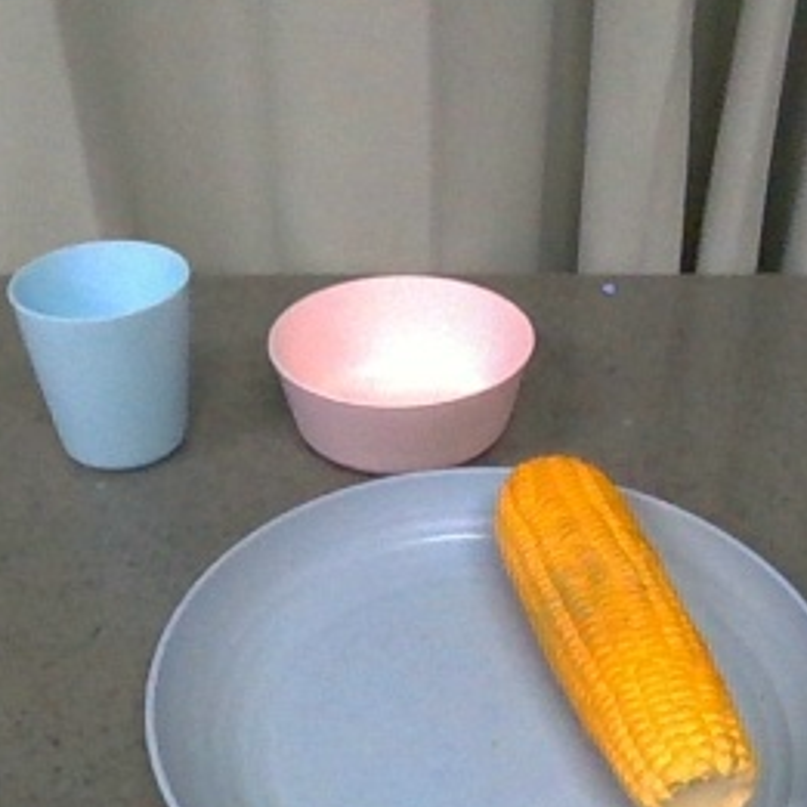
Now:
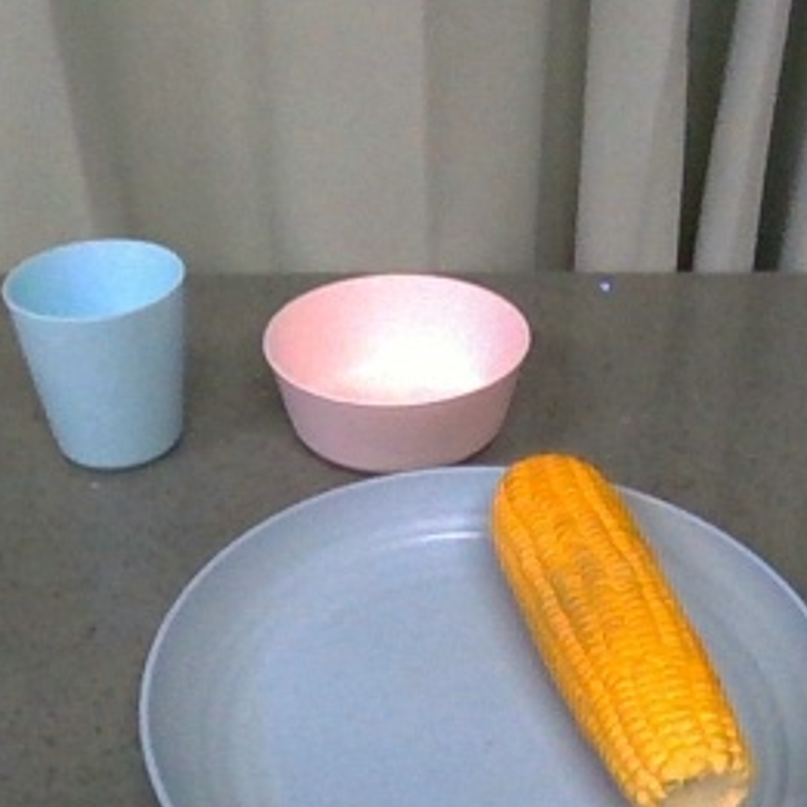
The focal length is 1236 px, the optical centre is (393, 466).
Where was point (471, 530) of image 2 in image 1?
[476, 531]
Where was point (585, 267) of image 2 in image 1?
[589, 269]
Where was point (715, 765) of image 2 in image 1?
[720, 766]
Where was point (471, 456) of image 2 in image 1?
[476, 457]
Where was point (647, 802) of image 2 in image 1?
[652, 803]
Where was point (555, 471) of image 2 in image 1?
[559, 473]
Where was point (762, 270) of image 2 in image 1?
[765, 272]
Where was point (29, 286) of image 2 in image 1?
[34, 286]
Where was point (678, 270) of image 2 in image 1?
[681, 272]
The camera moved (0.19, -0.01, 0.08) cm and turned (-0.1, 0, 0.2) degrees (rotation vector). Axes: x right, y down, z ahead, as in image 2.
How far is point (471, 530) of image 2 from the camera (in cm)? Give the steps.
Match in image 1: (476, 531)
Lens distortion: small
Without the rotation = (476, 531) rotated by (0.1, 0, -0.2) degrees = (476, 529)
Shift in x = 476 − 471 = 5 px, too small to triangulate
Depth ≈ 48.9 cm
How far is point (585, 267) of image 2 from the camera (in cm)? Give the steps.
Match in image 1: (589, 269)
Lens distortion: small
Without the rotation = (589, 269) rotated by (0.1, 0, -0.2) degrees = (588, 266)
Shift in x = 588 − 585 = 3 px, too small to triangulate
Depth ≈ 73.4 cm
